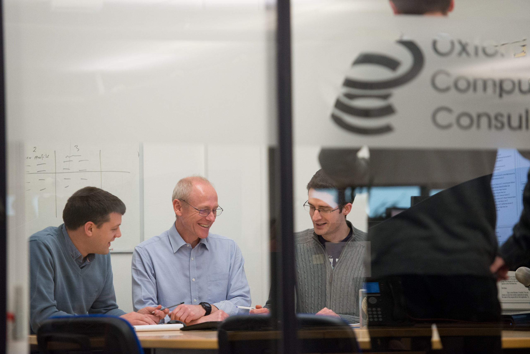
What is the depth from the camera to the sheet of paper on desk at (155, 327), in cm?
577.2
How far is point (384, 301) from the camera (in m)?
5.51
